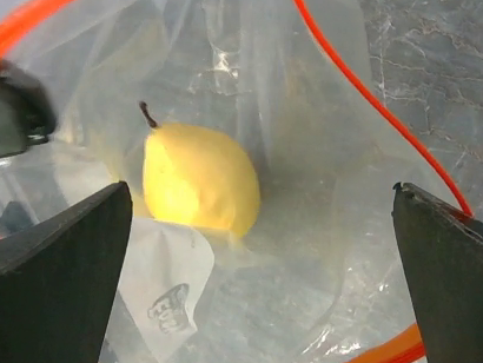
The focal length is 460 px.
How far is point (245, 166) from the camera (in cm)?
32.2
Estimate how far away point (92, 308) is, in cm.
11.6
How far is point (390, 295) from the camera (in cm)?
28.8
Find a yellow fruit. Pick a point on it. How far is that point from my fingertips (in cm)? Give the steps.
Where the fingertips would meet: pixel (260, 189), depth ≈ 14.9 cm
Yellow fruit: pixel (199, 173), depth ≈ 30.3 cm
Ahead = object depth − fingertip depth = 30.3 − 14.9 = 15.4 cm
Right of the fingertips ≈ -4.2 cm
Down from the fingertips ≈ 0.7 cm
Distance = √(ahead² + right² + down²) = √(15.4² + (-4.2)² + 0.7²) = 16.0 cm
